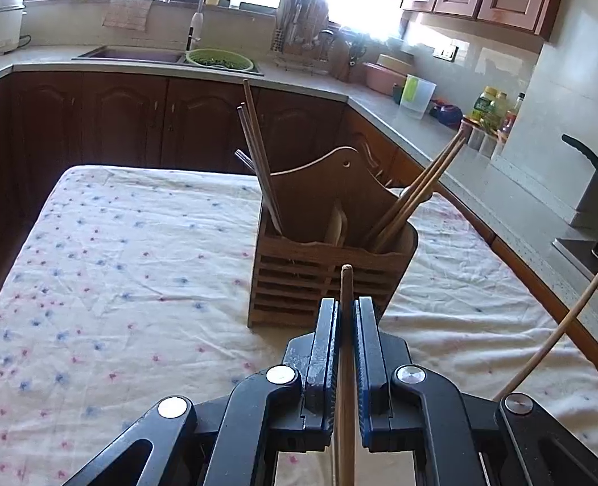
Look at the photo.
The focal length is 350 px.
the surface at 507,322 or the surface at 535,373 in front = the surface at 535,373
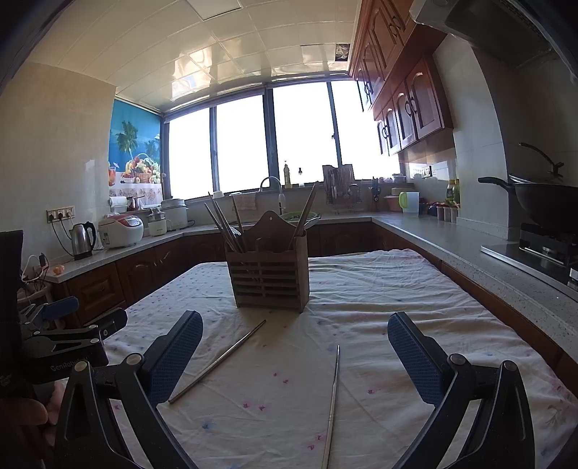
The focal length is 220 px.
the surface at 256,359 or the surface at 210,115 in front = the surface at 256,359
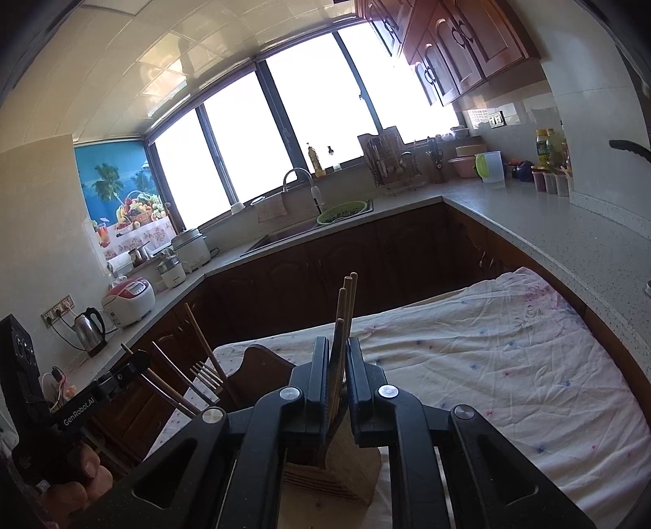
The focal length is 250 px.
the surface at 330,167 or the surface at 294,490 in front = the surface at 294,490
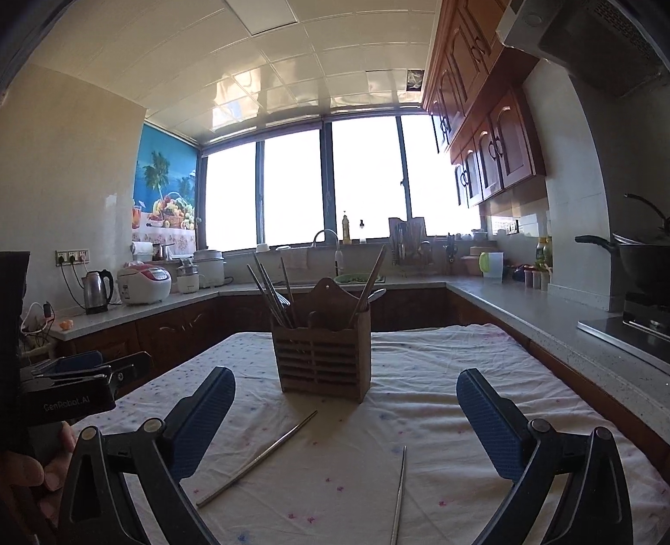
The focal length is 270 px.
the surface at 155,385 or the surface at 388,263 in front = the surface at 155,385
